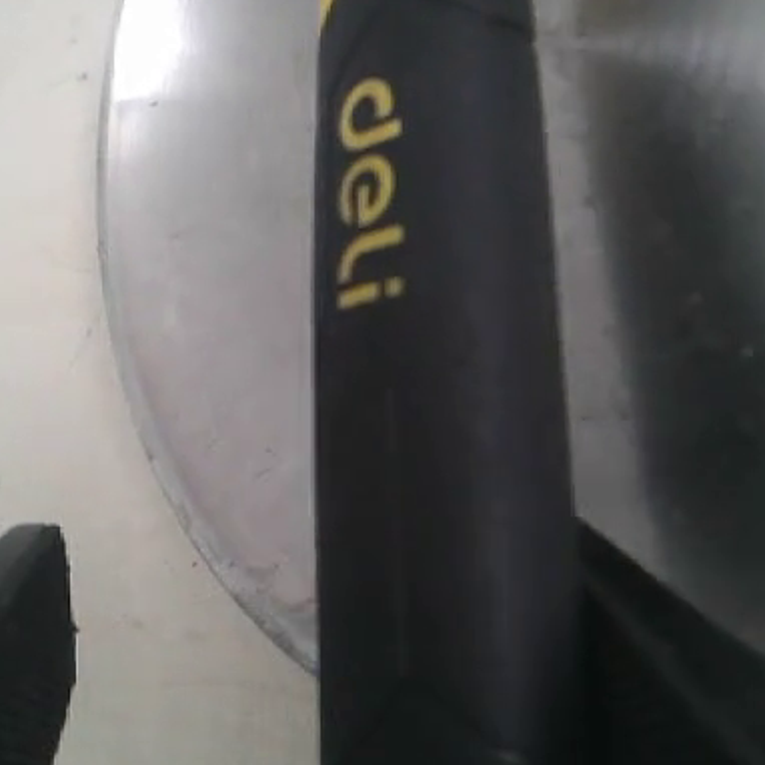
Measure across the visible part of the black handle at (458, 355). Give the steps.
Physical size ≈ 2.5 cm
Edges: (315, 358), (560, 354)
Size in pixels = √((560 − 315)² + (358 − 354)²) = 245 px
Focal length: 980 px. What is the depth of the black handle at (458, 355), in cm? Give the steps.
Depth = focal length × physical size ÷ size in pixels = 980 × 2.5 ÷ 245 = 10.0 cm
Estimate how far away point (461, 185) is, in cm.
9.7
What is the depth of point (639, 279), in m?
0.14
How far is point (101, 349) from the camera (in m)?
0.24
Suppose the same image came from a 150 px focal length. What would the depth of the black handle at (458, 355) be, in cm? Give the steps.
Depth = focal length × physical size ÷ size in pixels = 150 × 2.5 ÷ 245 = 1.5 cm
